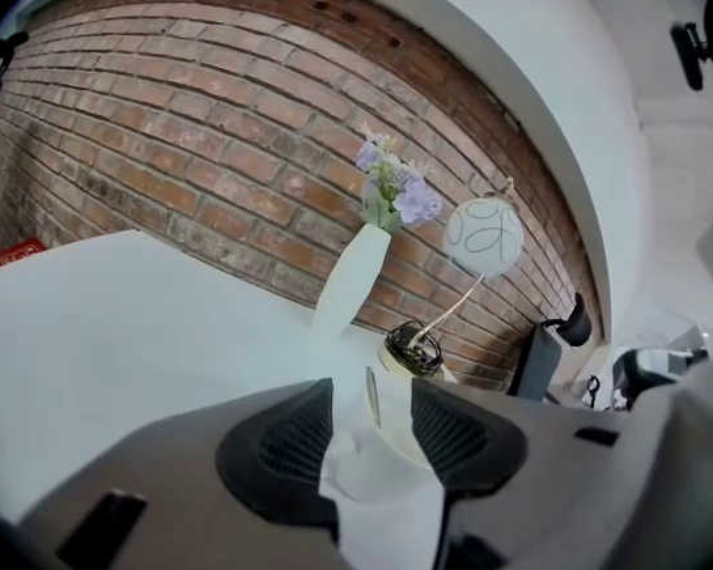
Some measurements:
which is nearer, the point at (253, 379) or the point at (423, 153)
the point at (253, 379)

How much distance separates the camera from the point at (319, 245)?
39.8 centimetres

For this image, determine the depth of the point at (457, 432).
6.0 centimetres

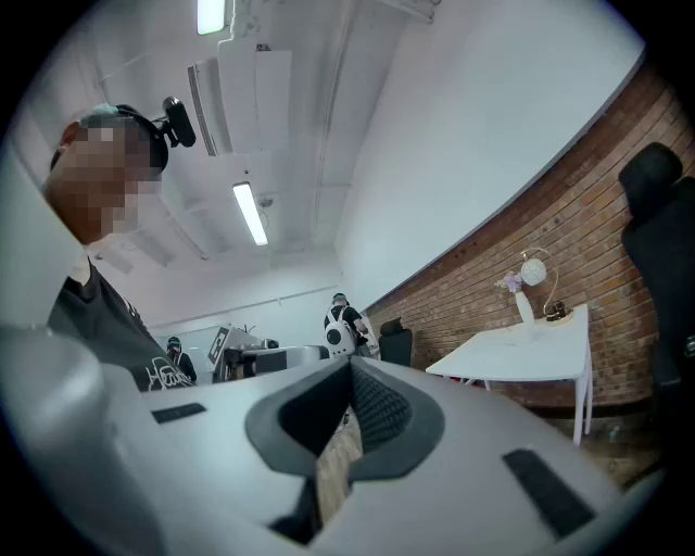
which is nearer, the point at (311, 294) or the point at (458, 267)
the point at (458, 267)

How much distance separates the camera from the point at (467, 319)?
118.3 centimetres

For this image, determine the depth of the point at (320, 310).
337.9 centimetres

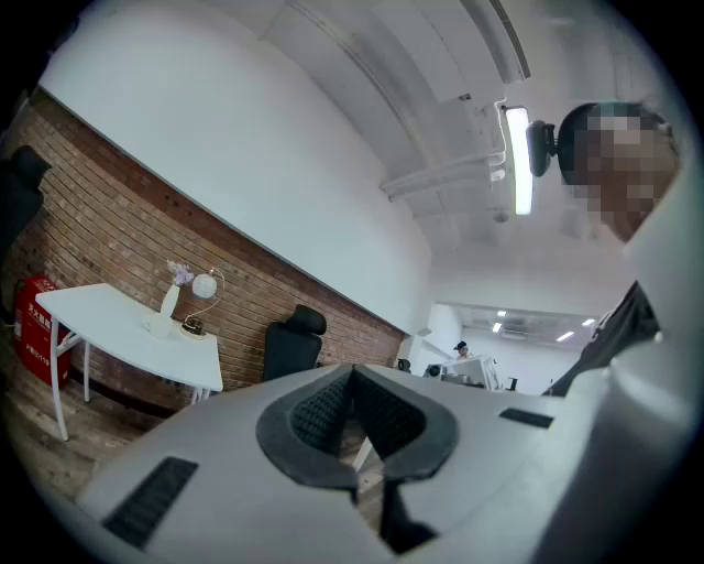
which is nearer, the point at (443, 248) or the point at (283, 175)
the point at (283, 175)

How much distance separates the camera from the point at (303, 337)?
128.3 centimetres

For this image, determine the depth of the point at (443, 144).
134.9 centimetres

